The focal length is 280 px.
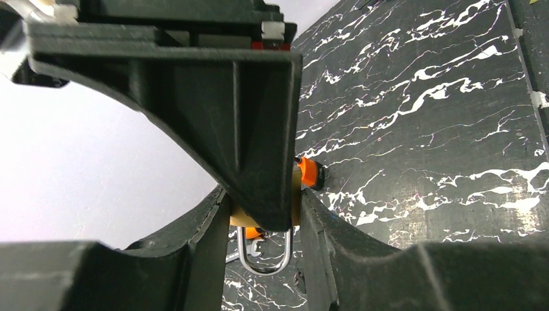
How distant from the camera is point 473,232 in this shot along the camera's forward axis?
0.843ft

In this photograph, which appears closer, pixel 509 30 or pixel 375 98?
pixel 509 30

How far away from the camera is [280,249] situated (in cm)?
47.4

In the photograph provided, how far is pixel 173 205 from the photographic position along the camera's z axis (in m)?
0.74

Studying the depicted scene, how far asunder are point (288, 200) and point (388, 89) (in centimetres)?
35.6

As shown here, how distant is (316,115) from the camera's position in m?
0.54

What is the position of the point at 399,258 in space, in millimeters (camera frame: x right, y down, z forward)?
(18, 14, 39)

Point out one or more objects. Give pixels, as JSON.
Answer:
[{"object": "small brass padlock", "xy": [297, 197]}]

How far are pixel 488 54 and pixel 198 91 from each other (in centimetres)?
35.4

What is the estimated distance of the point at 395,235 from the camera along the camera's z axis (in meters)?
0.32

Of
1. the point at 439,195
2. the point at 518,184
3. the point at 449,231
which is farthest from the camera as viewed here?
the point at 439,195

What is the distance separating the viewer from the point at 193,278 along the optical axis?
68mm

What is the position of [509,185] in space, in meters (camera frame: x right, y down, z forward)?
(0.216, 0.025, 0.248)

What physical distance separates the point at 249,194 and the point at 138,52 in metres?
0.07

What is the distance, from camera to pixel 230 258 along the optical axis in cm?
58.1

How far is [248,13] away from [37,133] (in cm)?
69.7

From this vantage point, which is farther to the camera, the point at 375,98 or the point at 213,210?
the point at 375,98

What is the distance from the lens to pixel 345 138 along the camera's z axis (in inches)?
17.68
